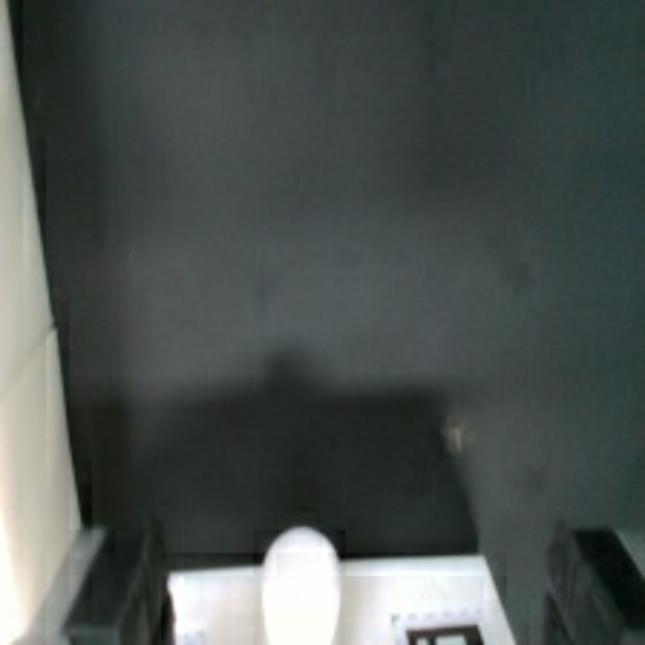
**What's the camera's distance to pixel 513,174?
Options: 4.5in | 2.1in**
4.5in

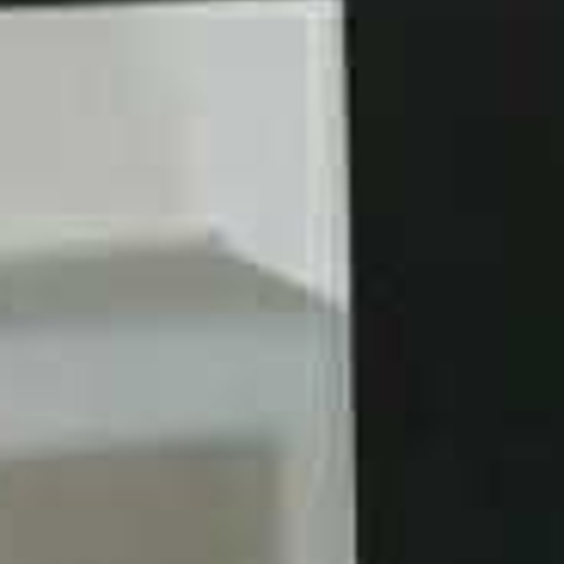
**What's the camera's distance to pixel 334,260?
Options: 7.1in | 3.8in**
7.1in

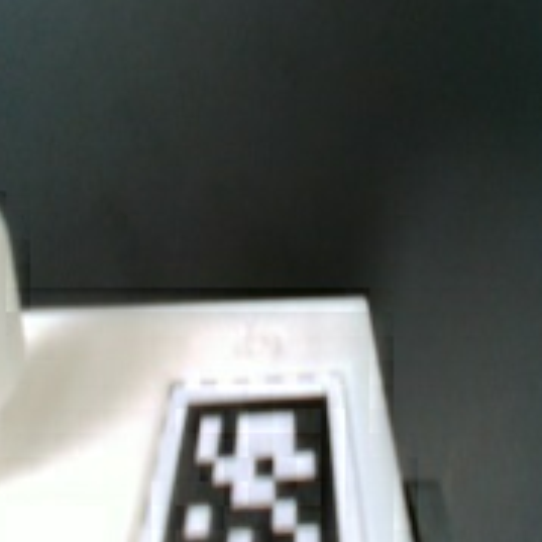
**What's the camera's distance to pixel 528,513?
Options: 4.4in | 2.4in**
4.4in

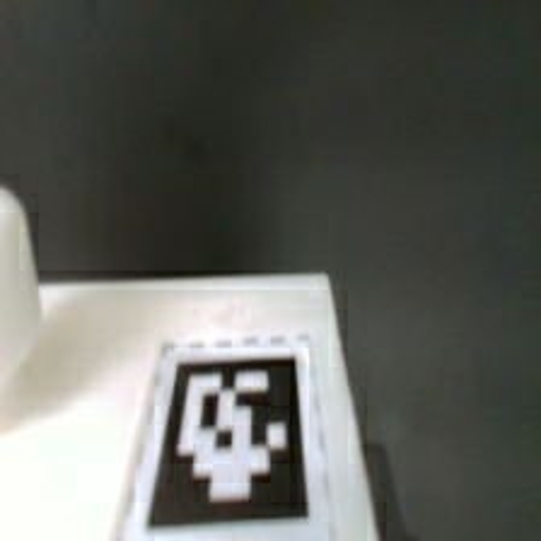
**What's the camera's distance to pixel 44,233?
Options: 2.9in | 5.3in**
5.3in

